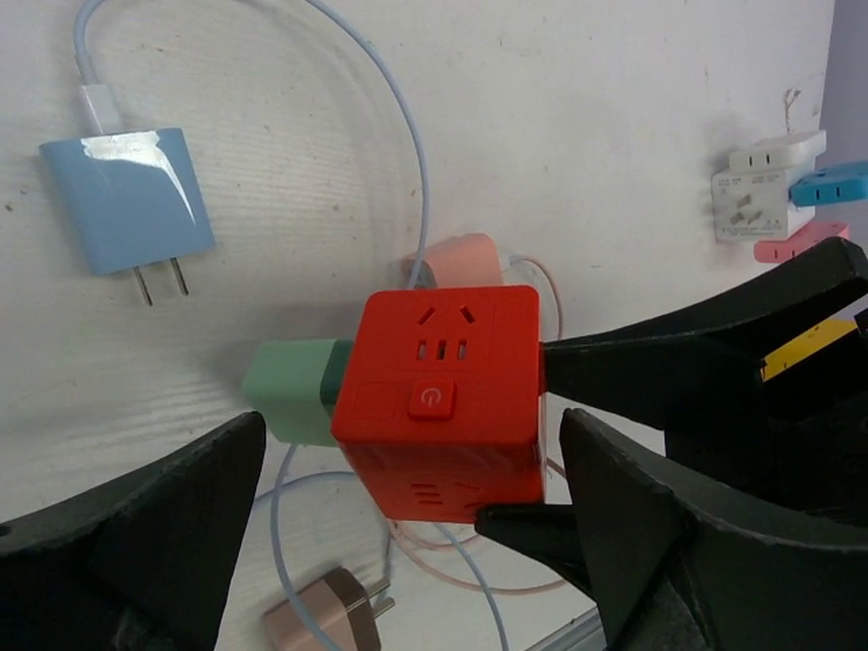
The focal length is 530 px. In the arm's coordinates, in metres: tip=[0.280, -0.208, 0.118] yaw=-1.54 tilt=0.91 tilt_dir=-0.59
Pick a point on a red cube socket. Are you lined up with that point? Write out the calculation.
Red cube socket: pixel (436, 423)
Going straight down, the gripper lands at: (413, 417)
Gap right in the picture ≈ 0.003 m
Gap up in the picture ≈ -0.001 m
Picture right, in the arm's axes = (cos(yaw), sin(yaw)) = (cos(-1.54), sin(-1.54)) = (0.031, -1.000)
Picture up, in the arm's axes = (-sin(yaw), cos(yaw)) = (1.000, 0.031)
Move = gap right × picture right + gap up × picture up = 0.003 × (0.031, -1.000) + (-0.001) × (1.000, 0.031) = (-0.001, -0.003) m
Goal = tip + move = (0.280, -0.208) + (-0.001, -0.003) = (0.279, -0.211) m
Length of the move = √((-0.001)² + (-0.003)²) = 0.003 m
Lined up (within 0.02 m)? 0.003 < 0.02, so yes
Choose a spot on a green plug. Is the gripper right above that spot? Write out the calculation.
Green plug: pixel (293, 379)
Going straight down, the gripper lands at: (413, 417)
Gap right in the picture ≈ -0.015 m
Gap up in the picture ≈ 0.003 m
Picture right, in the arm's axes = (cos(yaw), sin(yaw)) = (cos(-1.54), sin(-1.54)) = (0.031, -1.000)
Picture up, in the arm's axes = (-sin(yaw), cos(yaw)) = (1.000, 0.031)
Move = gap right × picture right + gap up × picture up = -0.015 × (0.031, -1.000) + 0.003 × (1.000, 0.031) = (0.003, 0.015) m
Goal = tip + move = (0.280, -0.208) + (0.003, 0.015) = (0.283, -0.193) m
Length of the move = √(0.003² + 0.015²) = 0.015 m
Lined up (within 0.02 m)? 0.015 < 0.02, so yes
